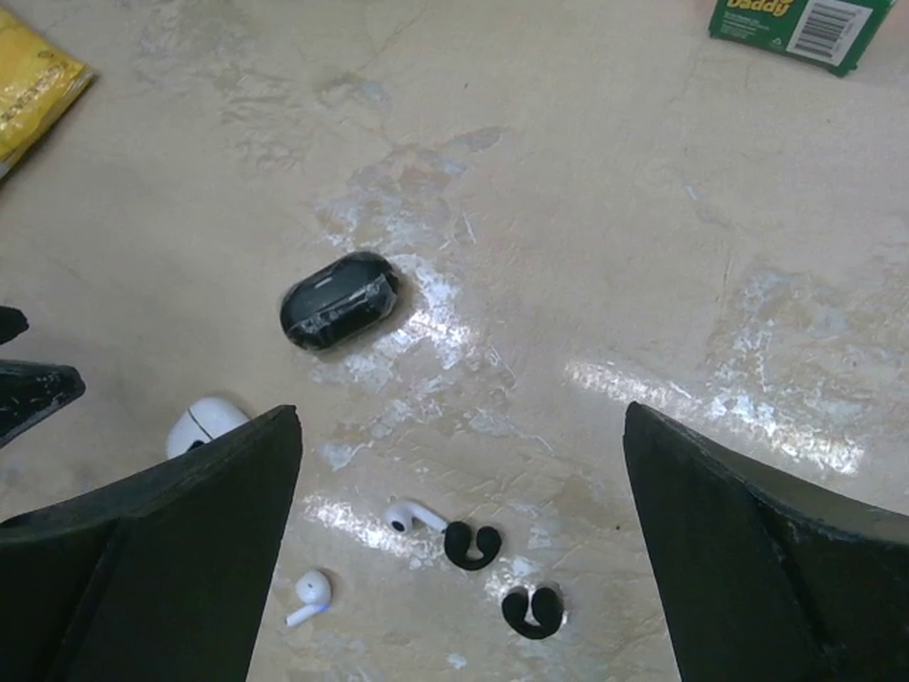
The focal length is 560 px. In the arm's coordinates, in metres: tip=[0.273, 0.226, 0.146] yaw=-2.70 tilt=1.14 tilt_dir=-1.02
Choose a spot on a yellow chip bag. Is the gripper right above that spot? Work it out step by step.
Yellow chip bag: pixel (43, 78)
Where the gripper would land: (529, 451)
Error right in the picture ~ -0.314 m
Error up in the picture ~ 0.251 m
Picture right, in the arm's axes = (cos(yaw), sin(yaw)) = (cos(-2.70), sin(-2.70)) = (-0.904, -0.427)
Picture up, in the arm's axes = (-sin(yaw), cos(yaw)) = (0.427, -0.904)
Move = error right * picture right + error up * picture up = -0.314 * (-0.904, -0.427) + 0.251 * (0.427, -0.904) = (0.391, -0.093) m
New position = tip + move = (0.273, 0.226) + (0.391, -0.093) = (0.664, 0.133) m
Distance to move = sqrt(0.391**2 + (-0.093)**2) = 0.402 m
Lined up (within 0.02 m)? 0.402 >= 0.02, so no
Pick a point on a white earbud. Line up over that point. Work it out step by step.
White earbud: pixel (314, 588)
Where the gripper would land: (529, 451)
Error right in the picture ~ -0.106 m
Error up in the picture ~ -0.065 m
Picture right, in the arm's axes = (cos(yaw), sin(yaw)) = (cos(-2.70), sin(-2.70)) = (-0.904, -0.427)
Picture up, in the arm's axes = (-sin(yaw), cos(yaw)) = (0.427, -0.904)
Move = error right * picture right + error up * picture up = -0.106 * (-0.904, -0.427) + (-0.065) * (0.427, -0.904) = (0.068, 0.104) m
New position = tip + move = (0.273, 0.226) + (0.068, 0.104) = (0.341, 0.330) m
Distance to move = sqrt(0.068**2 + 0.104**2) = 0.124 m
Lined up before the move (within 0.02 m)? 0.124 >= 0.02, so no
